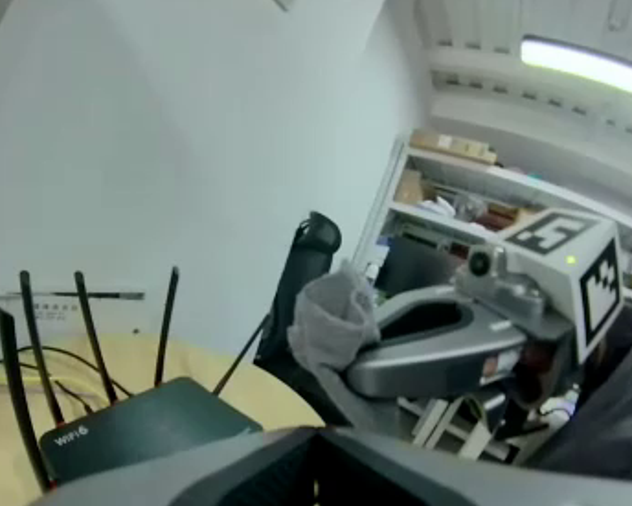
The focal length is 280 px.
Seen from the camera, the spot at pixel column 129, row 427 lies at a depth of 10.0 inches.
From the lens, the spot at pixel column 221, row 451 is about 2.9 inches away.
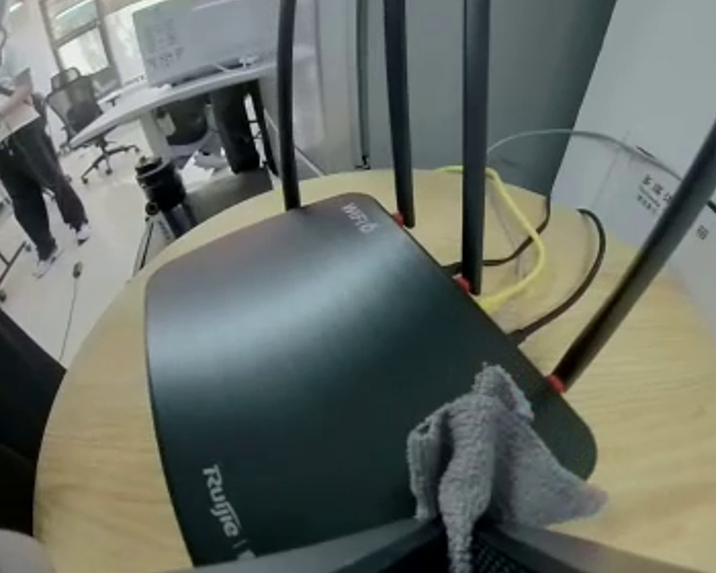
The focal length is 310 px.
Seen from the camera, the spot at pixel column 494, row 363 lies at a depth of 5.1 inches.
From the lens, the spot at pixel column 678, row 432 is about 4.5 inches away.
